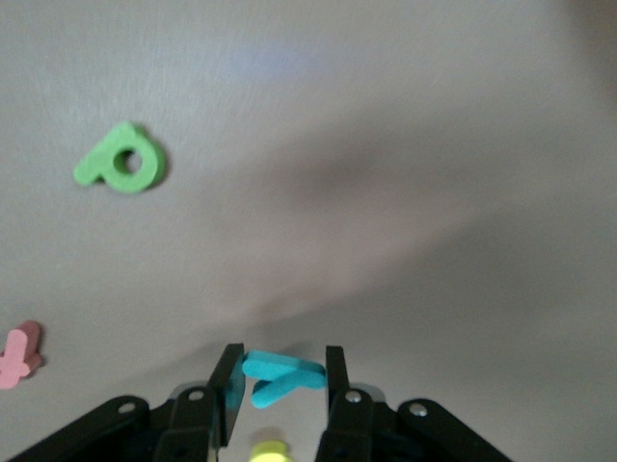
(1) From this vantage point, how far off is the spot at pixel (264, 321)?
Solution: 17.6 centimetres
(2) From this vantage point, how far off is the spot at pixel (205, 263)?
Solution: 16.8 centimetres
(3) From this vantage point, how far off is the spot at pixel (506, 368)?
Solution: 18.6 centimetres
(4) From this vantage point, how far off is the spot at pixel (237, 385)?
Solution: 14.9 centimetres
(5) From this vantage point, how far off is the spot at pixel (161, 188)?
Solution: 15.9 centimetres
(6) From this vantage point, how far off is the spot at pixel (206, 285)?
Solution: 17.1 centimetres
